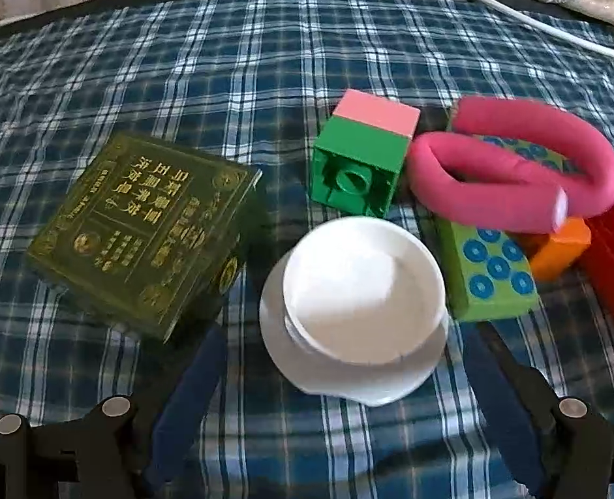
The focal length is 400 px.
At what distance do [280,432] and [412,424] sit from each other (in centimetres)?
4.2

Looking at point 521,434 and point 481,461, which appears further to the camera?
point 481,461

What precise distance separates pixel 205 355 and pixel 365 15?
253 mm

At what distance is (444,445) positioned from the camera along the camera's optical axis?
0.375ft

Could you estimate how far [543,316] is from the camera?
0.450ft

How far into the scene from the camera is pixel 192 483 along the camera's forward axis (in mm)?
107

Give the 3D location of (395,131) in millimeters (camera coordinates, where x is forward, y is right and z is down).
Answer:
(143, 33, -44)

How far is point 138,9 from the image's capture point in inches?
10.24

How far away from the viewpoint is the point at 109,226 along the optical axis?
12.0 centimetres

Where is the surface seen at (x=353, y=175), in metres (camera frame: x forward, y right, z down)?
(0.143, 0.017, -0.027)

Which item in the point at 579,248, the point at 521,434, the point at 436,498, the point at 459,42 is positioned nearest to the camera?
the point at 521,434

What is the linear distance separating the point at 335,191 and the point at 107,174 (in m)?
0.09

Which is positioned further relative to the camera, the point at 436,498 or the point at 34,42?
the point at 34,42

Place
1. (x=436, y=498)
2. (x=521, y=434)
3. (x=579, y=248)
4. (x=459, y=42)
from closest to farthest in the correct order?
(x=521, y=434), (x=436, y=498), (x=579, y=248), (x=459, y=42)

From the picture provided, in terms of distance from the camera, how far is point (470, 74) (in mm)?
218

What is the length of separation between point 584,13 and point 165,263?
0.41 metres

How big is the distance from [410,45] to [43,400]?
27.2 cm

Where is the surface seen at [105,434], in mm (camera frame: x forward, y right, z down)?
(69, -42, 38)

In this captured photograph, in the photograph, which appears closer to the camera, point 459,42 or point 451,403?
point 451,403

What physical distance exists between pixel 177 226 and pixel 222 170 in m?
0.03

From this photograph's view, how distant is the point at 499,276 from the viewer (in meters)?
0.13

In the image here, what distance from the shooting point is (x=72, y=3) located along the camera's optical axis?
28.0cm

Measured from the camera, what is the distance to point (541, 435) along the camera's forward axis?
0.06m
